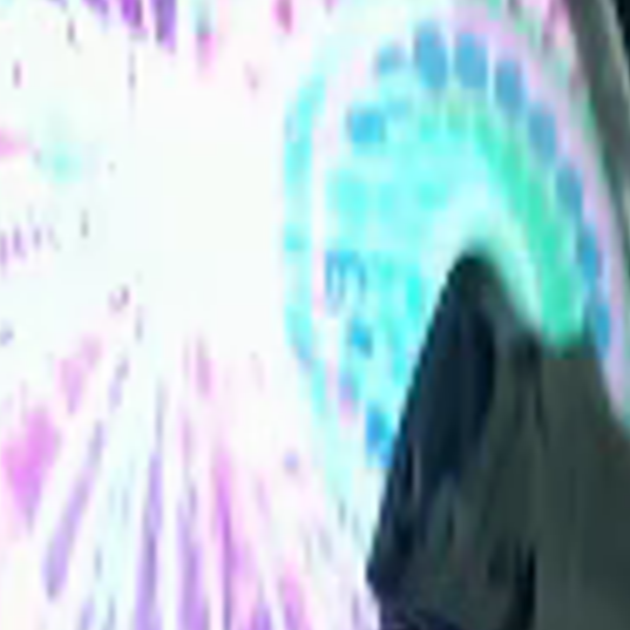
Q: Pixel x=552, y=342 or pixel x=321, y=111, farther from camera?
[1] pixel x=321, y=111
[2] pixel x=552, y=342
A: 2
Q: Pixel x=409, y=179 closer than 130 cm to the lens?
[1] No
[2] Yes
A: 2
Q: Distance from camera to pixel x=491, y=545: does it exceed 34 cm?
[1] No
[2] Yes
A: 2
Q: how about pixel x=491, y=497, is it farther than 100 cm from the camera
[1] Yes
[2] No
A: 2
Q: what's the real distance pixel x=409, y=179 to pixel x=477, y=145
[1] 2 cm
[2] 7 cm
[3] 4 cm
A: 2
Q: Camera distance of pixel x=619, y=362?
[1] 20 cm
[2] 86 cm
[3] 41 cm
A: 2
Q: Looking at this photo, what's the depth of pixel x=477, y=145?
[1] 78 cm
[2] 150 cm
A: 1
